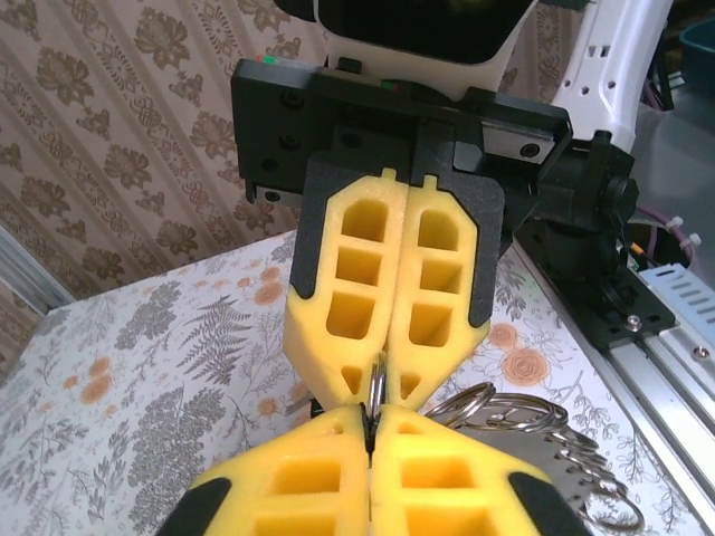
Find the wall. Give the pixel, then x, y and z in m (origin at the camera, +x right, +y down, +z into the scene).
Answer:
(112,134), at (-0.353, -0.190, 0.612)

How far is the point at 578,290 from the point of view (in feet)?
1.356

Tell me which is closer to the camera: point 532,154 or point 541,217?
point 532,154

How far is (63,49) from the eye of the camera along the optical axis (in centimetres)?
54.2

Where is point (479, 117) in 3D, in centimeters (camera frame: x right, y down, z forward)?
(3.6, -4.6, 13.1)

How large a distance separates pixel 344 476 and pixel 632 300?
1.333 ft

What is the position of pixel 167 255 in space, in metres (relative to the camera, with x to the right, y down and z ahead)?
(-0.334, -0.023, 0.746)

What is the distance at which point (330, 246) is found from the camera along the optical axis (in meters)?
0.106

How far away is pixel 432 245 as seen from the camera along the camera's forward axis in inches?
4.73

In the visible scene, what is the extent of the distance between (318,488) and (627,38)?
1.271ft

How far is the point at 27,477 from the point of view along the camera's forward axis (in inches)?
18.05

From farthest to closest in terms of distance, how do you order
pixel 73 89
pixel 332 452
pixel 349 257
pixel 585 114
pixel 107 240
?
pixel 107 240 → pixel 73 89 → pixel 585 114 → pixel 349 257 → pixel 332 452

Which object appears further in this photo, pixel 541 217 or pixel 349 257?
pixel 541 217

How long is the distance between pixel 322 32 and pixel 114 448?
54.9cm

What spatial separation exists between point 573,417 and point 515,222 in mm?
253

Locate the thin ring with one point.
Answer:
(378, 377)

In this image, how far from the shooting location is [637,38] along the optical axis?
32.4 cm

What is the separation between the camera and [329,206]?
0.108m

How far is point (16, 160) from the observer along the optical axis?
61.8cm
